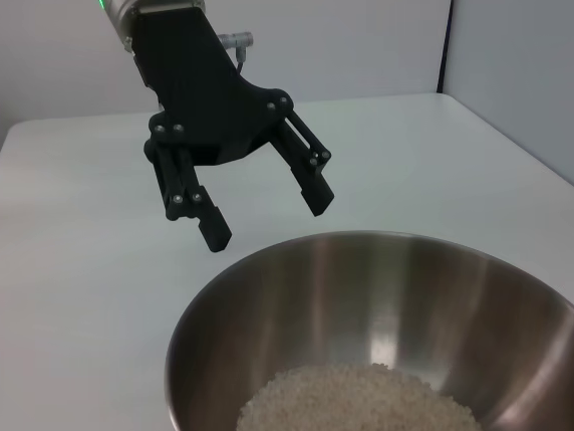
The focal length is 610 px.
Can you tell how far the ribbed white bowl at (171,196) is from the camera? can't see any ribbed white bowl
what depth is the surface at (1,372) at approx. 41.4 cm
